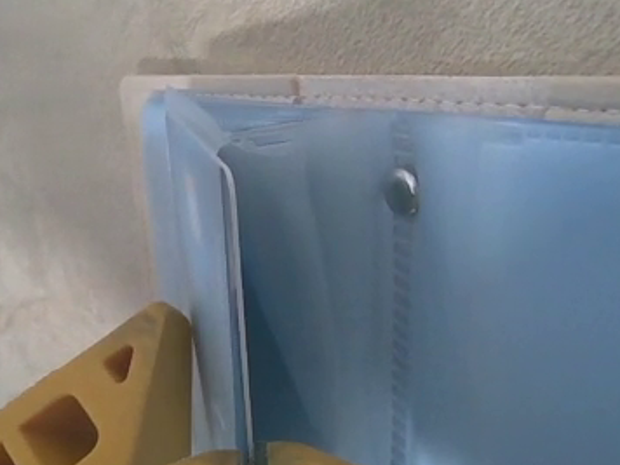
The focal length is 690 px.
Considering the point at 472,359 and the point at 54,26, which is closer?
the point at 472,359

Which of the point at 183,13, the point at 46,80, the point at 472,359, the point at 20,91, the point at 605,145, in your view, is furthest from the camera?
the point at 20,91

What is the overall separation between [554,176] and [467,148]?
1.2 cm

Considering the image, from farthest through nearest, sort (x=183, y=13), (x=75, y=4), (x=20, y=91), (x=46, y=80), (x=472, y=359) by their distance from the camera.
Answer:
(x=20, y=91) > (x=46, y=80) > (x=75, y=4) > (x=183, y=13) > (x=472, y=359)

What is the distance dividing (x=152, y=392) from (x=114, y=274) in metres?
0.090

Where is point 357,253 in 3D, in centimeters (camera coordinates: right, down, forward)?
(0.7, 0.3, 10.3)

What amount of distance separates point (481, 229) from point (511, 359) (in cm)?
1.7

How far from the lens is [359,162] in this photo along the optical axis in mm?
99

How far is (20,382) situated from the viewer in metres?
0.326

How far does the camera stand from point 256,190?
104mm

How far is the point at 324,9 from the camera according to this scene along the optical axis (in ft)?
0.342

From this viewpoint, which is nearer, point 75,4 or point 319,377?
point 319,377

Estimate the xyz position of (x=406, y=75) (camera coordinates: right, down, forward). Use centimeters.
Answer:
(1.3, -2.1, 9.4)

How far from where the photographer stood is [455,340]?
0.314 ft

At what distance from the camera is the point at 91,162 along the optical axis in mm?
188

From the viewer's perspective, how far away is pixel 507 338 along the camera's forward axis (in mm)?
89

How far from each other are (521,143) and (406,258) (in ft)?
0.081

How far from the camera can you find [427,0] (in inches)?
3.53

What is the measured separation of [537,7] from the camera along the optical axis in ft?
0.259

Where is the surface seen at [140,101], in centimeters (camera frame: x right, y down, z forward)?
(-3.9, -3.0, 15.5)

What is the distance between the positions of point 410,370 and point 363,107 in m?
0.039

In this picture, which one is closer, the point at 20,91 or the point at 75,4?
the point at 75,4

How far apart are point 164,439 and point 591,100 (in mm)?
82
